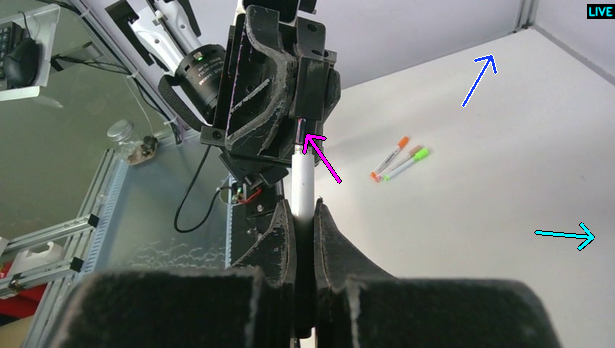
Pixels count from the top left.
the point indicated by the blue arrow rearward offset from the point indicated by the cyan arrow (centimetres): 30.8
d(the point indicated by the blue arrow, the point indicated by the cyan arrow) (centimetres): 49.6
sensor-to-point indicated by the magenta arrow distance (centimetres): 12.2
